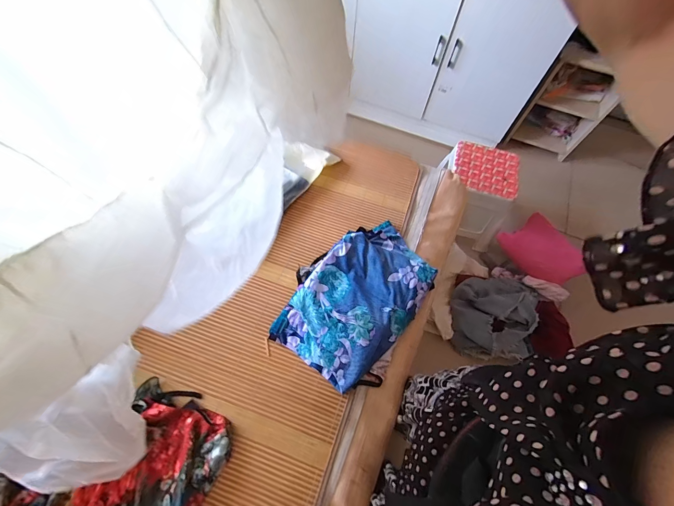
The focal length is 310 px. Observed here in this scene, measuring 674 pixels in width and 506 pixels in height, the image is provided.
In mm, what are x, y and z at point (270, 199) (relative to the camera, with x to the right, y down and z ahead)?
(-111, -90, 525)

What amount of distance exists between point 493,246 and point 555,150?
28.73 inches

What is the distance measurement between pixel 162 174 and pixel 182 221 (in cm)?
5.8

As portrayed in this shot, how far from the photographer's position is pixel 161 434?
1.853 ft

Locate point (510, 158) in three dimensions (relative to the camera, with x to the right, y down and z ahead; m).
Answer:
(0.654, -0.357, 1.186)

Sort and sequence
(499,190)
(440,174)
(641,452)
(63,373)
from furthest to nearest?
(499,190) > (440,174) > (63,373) > (641,452)

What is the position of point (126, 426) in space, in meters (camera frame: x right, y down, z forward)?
(-0.259, 0.213, 0.386)

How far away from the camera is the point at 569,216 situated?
4.483 feet

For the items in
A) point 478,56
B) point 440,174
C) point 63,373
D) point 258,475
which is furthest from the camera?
point 478,56

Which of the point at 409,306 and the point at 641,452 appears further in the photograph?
the point at 409,306

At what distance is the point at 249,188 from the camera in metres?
0.493

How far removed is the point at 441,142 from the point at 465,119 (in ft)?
0.520

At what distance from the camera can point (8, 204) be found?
10.54 inches

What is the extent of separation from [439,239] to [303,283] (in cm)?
37.2

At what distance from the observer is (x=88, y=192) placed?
1.042 ft

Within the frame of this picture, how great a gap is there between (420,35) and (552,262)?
42.39 inches

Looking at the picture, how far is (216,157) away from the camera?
0.401 m

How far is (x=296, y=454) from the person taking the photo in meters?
0.585

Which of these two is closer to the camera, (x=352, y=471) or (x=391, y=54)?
(x=352, y=471)

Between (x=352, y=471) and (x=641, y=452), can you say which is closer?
(x=641, y=452)

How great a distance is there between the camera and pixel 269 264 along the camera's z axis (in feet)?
2.447

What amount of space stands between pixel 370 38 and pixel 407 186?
96.4 centimetres

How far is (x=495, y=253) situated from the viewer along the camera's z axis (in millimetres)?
1321
